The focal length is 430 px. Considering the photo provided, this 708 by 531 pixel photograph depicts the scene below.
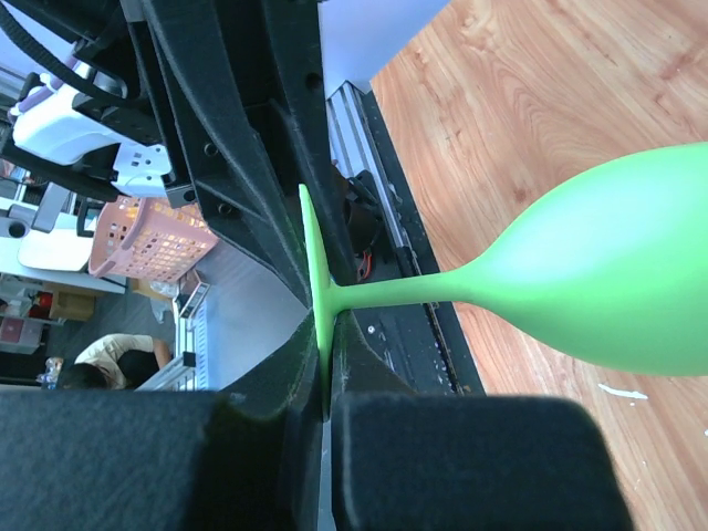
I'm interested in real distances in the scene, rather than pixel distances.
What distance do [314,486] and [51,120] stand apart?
0.41m

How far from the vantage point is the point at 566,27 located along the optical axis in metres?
0.47

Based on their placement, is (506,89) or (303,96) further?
(506,89)

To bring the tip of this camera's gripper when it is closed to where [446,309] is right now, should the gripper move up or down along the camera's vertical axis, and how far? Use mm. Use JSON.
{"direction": "down", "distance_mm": 33}

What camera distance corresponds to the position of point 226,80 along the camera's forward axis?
0.15 m

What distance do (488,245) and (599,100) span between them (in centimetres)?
17.6

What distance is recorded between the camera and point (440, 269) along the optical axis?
1.632ft

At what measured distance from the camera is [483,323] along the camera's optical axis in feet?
1.44

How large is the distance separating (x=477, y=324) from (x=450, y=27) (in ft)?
1.39

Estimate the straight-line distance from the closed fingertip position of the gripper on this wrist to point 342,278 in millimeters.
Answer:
20

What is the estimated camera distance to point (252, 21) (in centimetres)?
15.5

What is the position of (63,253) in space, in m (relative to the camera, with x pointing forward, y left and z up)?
(3.194, 2.153, 0.065)

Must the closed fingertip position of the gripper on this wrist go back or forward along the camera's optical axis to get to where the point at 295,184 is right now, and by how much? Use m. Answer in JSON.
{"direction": "forward", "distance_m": 0.026}

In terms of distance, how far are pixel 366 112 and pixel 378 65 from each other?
3.46 inches

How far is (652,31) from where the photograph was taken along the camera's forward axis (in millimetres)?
402

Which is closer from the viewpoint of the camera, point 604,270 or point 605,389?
point 604,270

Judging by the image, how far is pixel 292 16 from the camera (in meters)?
0.15

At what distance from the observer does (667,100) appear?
376 mm

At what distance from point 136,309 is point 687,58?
3.50m

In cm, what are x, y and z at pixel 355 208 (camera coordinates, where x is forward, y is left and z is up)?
(53.9, -0.6, 6.8)

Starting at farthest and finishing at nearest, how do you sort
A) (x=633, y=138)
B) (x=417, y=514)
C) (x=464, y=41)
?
(x=464, y=41), (x=633, y=138), (x=417, y=514)

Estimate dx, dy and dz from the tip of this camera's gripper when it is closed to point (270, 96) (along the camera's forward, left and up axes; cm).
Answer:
(1.8, 2.5, 8.4)

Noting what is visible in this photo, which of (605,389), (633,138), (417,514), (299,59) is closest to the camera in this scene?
(417,514)

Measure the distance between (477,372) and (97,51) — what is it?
1.327 ft

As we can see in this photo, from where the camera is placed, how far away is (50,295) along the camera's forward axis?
420.3 centimetres

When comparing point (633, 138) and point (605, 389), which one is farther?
point (633, 138)

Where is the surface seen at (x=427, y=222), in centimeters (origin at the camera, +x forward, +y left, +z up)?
(52.8, -9.4, 4.9)
